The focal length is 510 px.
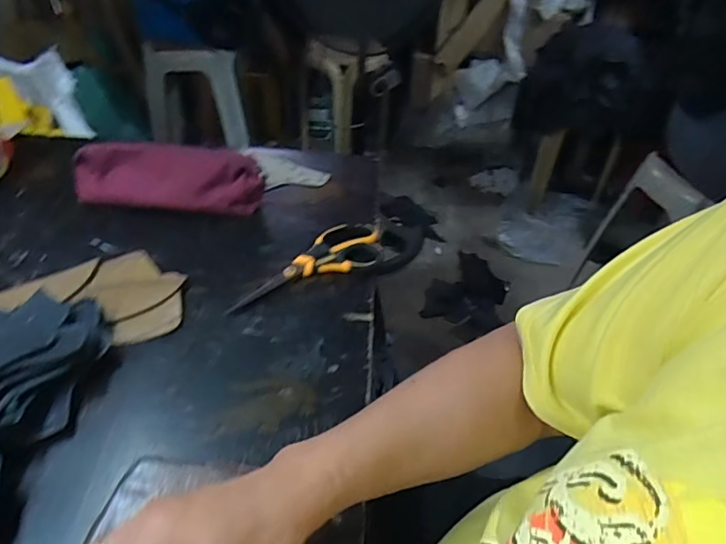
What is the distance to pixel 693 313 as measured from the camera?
0.224 meters

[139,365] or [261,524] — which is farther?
[139,365]

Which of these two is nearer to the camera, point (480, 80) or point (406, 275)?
point (406, 275)

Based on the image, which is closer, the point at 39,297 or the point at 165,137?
the point at 39,297

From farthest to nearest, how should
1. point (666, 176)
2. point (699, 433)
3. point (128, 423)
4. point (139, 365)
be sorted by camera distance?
point (666, 176) > point (139, 365) > point (128, 423) > point (699, 433)

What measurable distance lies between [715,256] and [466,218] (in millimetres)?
1683

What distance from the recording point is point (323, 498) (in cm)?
28.1

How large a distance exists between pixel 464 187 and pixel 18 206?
164.7 centimetres

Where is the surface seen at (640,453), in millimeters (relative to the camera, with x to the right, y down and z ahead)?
(114, 75, 210)

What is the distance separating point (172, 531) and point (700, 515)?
8.93 inches

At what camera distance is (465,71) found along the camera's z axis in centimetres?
188.7

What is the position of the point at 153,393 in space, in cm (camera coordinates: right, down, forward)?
(-18.3, 10.7, 44.2)

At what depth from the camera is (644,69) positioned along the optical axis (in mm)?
1418

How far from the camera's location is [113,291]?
0.531 metres

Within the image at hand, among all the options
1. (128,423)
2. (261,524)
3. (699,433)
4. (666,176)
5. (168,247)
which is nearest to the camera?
(699,433)

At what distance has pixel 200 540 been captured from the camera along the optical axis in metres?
0.246

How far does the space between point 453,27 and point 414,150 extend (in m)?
0.454

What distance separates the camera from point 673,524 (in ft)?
0.621

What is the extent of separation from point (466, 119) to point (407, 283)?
692 mm

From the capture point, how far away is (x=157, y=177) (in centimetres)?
62.2

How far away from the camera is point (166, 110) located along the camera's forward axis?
6.179 ft

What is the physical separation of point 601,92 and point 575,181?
64.7 cm

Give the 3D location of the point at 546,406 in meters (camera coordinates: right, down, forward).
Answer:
(0.121, 0.088, 0.336)
